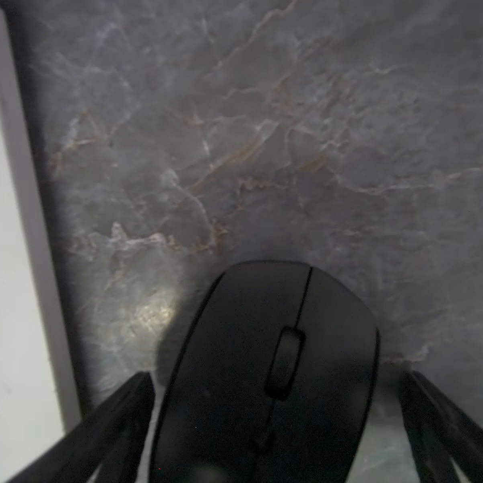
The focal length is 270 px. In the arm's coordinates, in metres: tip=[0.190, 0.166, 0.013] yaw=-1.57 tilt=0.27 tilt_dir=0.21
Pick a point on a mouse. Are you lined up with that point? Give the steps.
Mouse: at (290, 436)
Where the gripper would land: (277, 389)
Gap right in the image: about 0.005 m
Gap up in the image: about 0.003 m
Image right, in the arm's axes = (cos(yaw), sin(yaw)) = (cos(-1.57), sin(-1.57)) = (0.001, -1.000)
Image up, in the arm's axes = (-sin(yaw), cos(yaw)) = (1.000, 0.001)
Move = gap right * image right + gap up * image up = 0.005 * (0.001, -1.000) + 0.003 * (1.000, 0.001) = (0.003, -0.005) m
Target = tip + move = (0.190, 0.166) + (0.003, -0.005) = (0.193, 0.161) m
Distance to move = sqrt(0.003^2 + (-0.005)^2) = 0.006 m
Lined up (within 0.02 m)? 0.006 < 0.02, so yes
